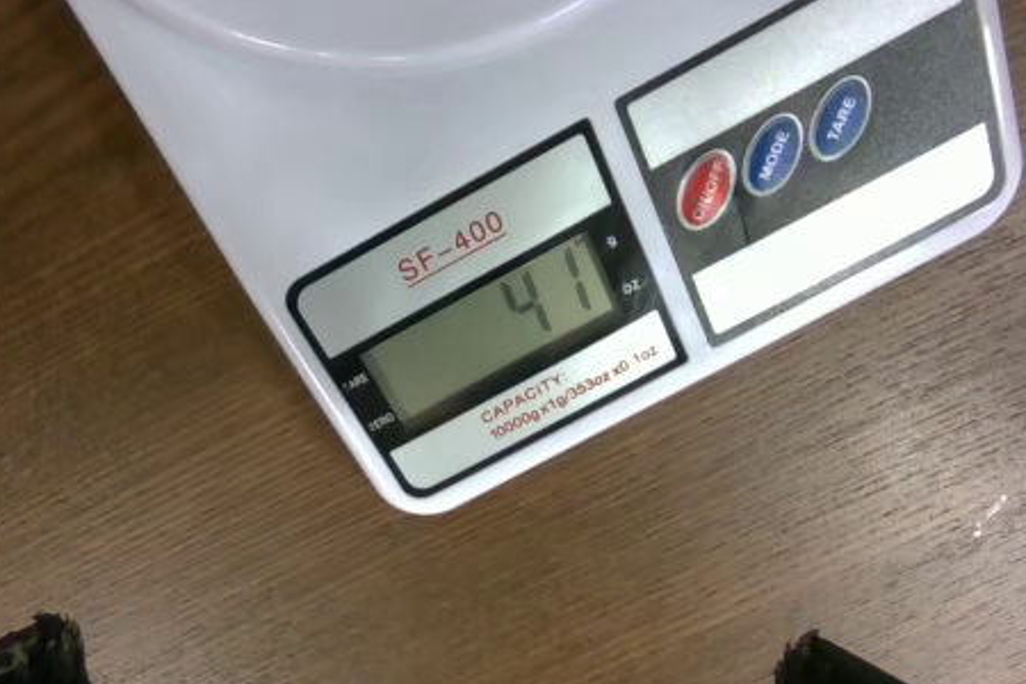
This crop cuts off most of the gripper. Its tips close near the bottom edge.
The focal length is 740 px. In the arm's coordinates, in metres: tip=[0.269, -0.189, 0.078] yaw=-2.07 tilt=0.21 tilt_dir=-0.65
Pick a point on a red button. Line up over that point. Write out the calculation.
Red button: at (707, 183)
Going straight down, the gripper lands at: (429, 483)
Offset right in the image ≈ 0.056 m
Offset up in the image ≈ 0.065 m
Image right, in the arm's axes = (cos(yaw), sin(yaw)) = (cos(-2.07), sin(-2.07)) = (-0.479, -0.878)
Image up, in the arm's axes = (-sin(yaw), cos(yaw)) = (0.878, -0.479)
Move = offset right × image right + offset up × image up = 0.056 × (-0.479, -0.878) + 0.065 × (0.878, -0.479) = (0.030, -0.080) m
Target = tip + move = (0.269, -0.189) + (0.030, -0.080) = (0.299, -0.269) m
Length of the move = √(0.030² + (-0.080)²) = 0.085 m
Lined up before moving (within 0.02 m)? 0.085 ≥ 0.02, so no
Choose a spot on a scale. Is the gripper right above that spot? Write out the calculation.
Scale: at (541, 194)
Going straight down, the gripper lands at: (429, 483)
Offset right in the image ≈ 0.022 m
Offset up in the image ≈ 0.062 m
Image right, in the arm's axes = (cos(yaw), sin(yaw)) = (cos(-2.07), sin(-2.07)) = (-0.479, -0.878)
Image up, in the arm's axes = (-sin(yaw), cos(yaw)) = (0.878, -0.479)
Move = offset right × image right + offset up × image up = 0.022 × (-0.479, -0.878) + 0.062 × (0.878, -0.479) = (0.044, -0.049) m
Target = tip + move = (0.269, -0.189) + (0.044, -0.049) = (0.313, -0.238) m
Length of the move = √(0.044² + (-0.049)²) = 0.066 m
Lined up (within 0.02 m)? 0.066 ≥ 0.02, so no
